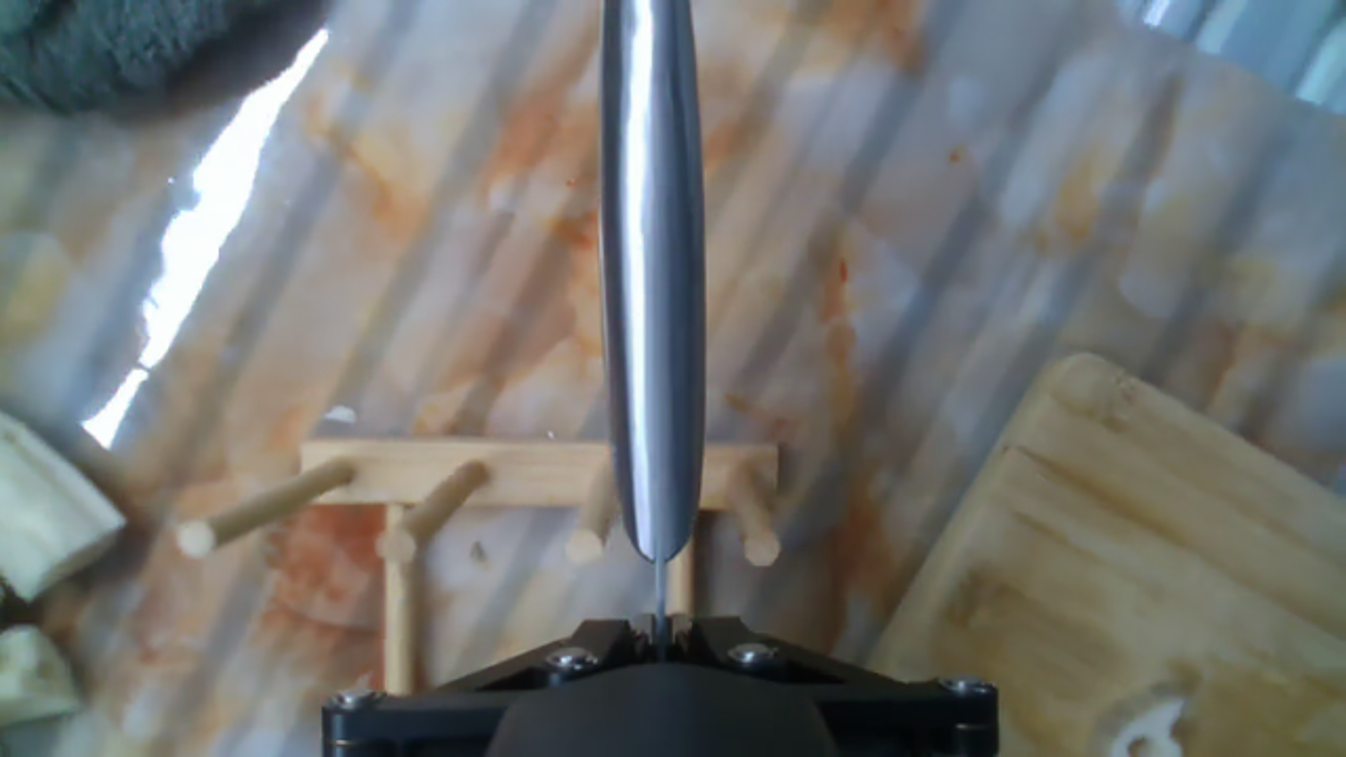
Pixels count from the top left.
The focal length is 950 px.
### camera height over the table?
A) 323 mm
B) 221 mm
A

